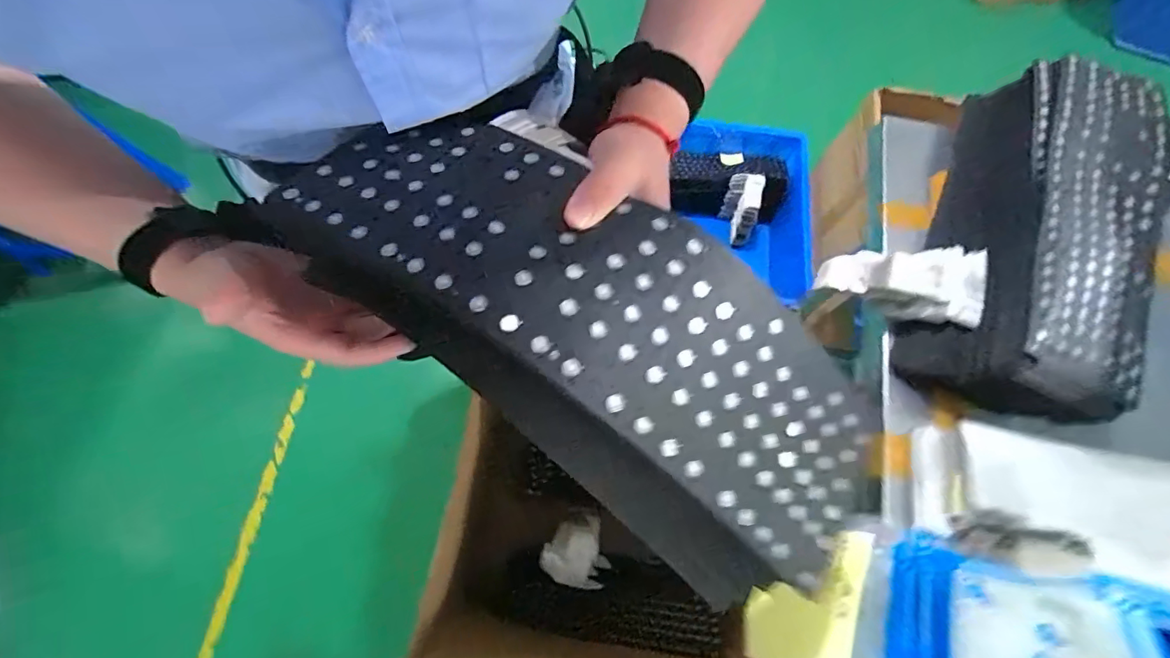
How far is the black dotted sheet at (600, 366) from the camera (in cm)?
29.1
